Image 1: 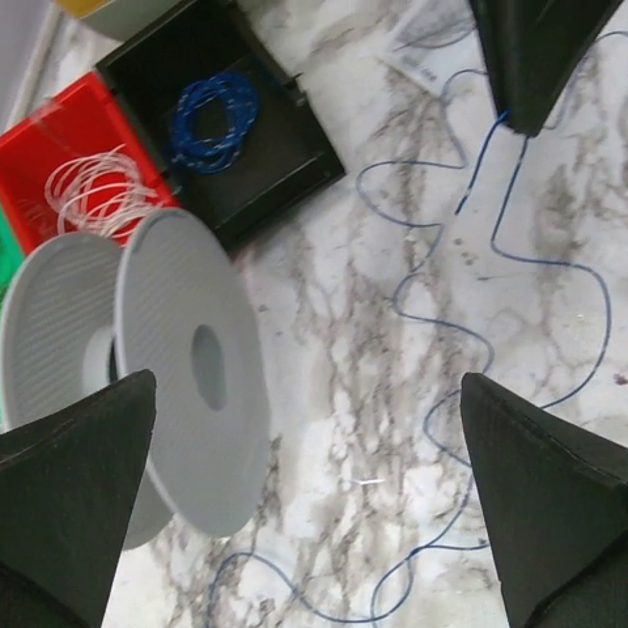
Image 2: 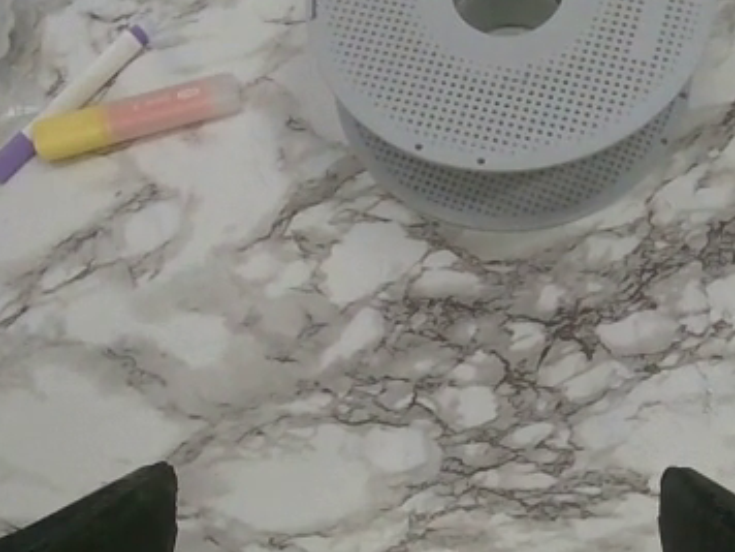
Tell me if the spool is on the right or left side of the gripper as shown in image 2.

right

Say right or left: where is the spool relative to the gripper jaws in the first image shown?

left

